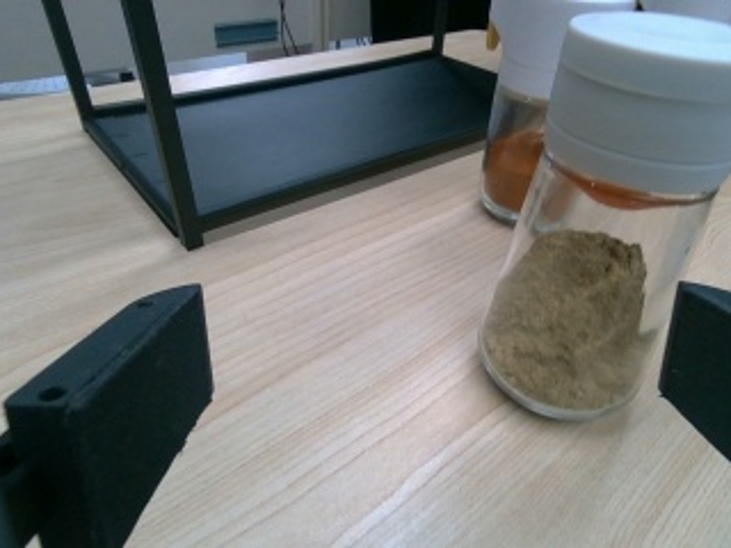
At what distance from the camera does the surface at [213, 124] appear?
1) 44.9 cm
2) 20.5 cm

1

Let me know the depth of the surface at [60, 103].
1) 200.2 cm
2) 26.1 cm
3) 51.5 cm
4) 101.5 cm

3

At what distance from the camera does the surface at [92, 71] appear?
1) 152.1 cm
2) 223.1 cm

1

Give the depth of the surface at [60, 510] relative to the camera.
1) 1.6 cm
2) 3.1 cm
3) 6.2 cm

3

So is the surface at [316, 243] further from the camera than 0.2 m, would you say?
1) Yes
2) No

1

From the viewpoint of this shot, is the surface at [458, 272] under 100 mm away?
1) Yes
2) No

2

